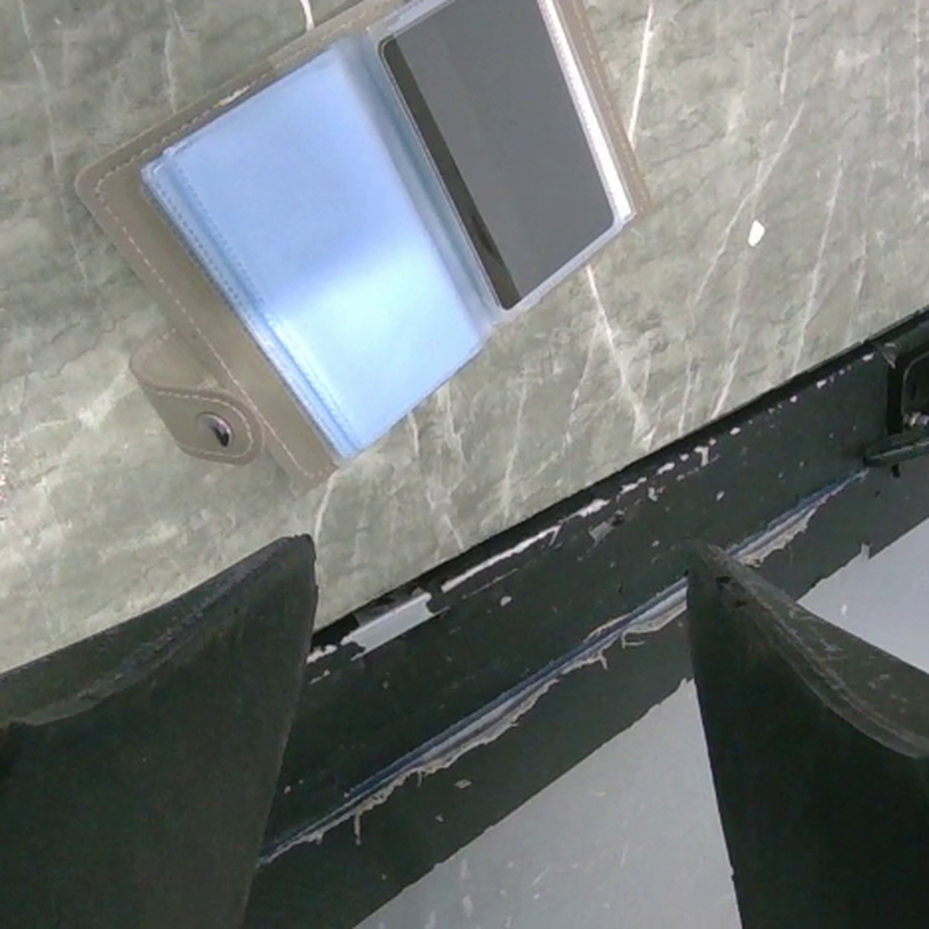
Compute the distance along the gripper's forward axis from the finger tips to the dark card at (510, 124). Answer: 15.7 cm
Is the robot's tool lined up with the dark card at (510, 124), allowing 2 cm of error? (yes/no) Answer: yes
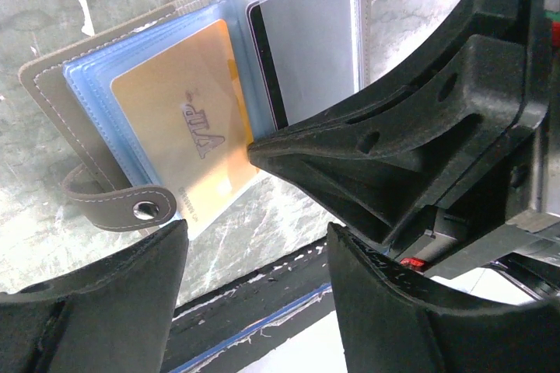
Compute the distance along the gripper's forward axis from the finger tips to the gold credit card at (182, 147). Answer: 2.3 cm
